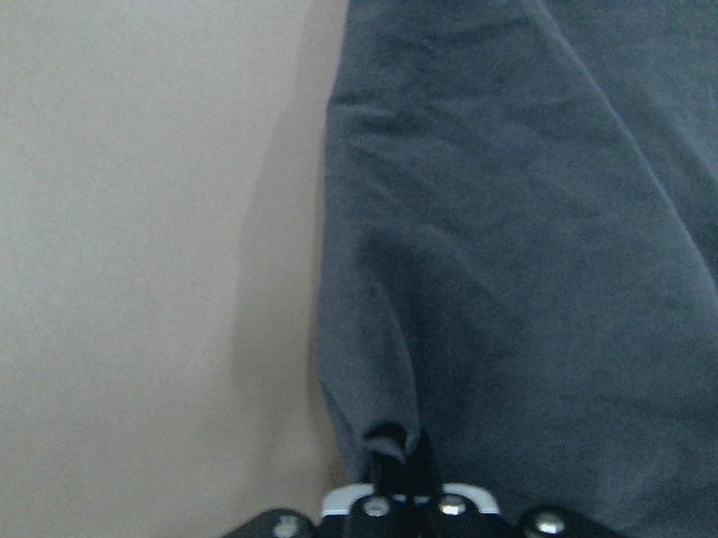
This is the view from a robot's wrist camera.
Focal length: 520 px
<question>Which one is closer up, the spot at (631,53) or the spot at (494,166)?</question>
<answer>The spot at (494,166).</answer>
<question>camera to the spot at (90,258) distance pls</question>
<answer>Approximately 0.146 m.</answer>
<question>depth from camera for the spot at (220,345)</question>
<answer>Approximately 0.156 m.</answer>
